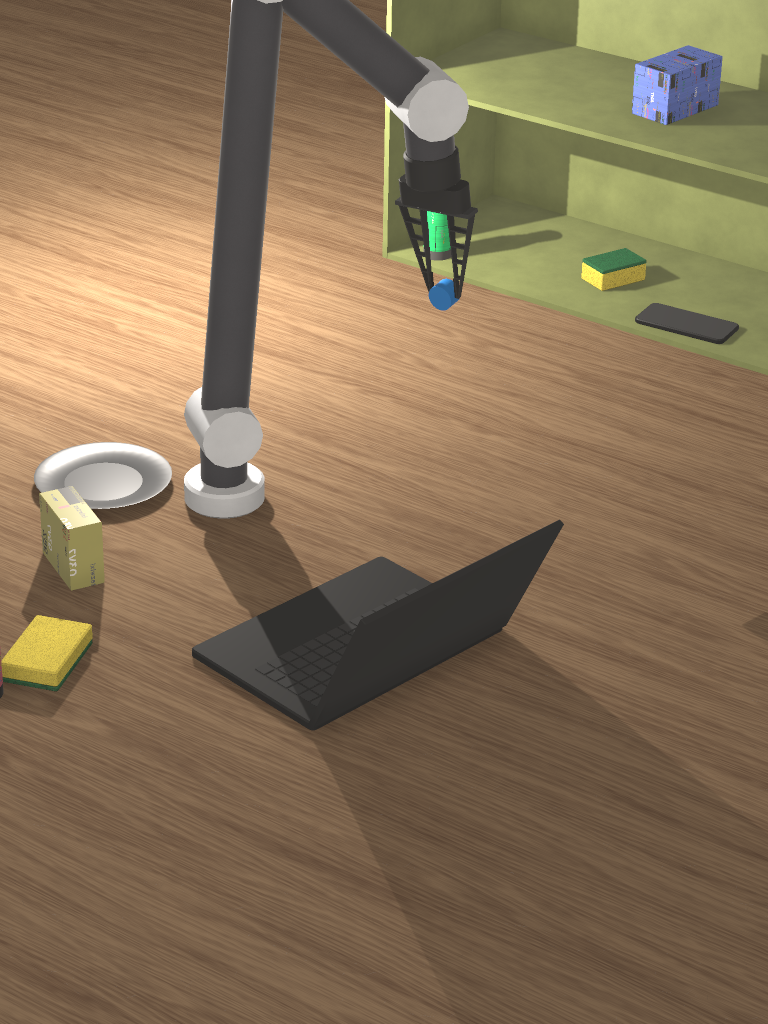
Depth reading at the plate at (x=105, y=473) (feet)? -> 10.7ft.
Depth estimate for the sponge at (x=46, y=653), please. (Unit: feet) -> 9.3ft.
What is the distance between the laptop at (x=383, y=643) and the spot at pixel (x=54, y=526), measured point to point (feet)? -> 1.7ft.
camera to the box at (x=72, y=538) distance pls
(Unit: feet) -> 9.8ft.
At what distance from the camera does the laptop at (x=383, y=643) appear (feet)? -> 8.9ft.
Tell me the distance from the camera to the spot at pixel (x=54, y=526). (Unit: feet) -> 9.9ft.
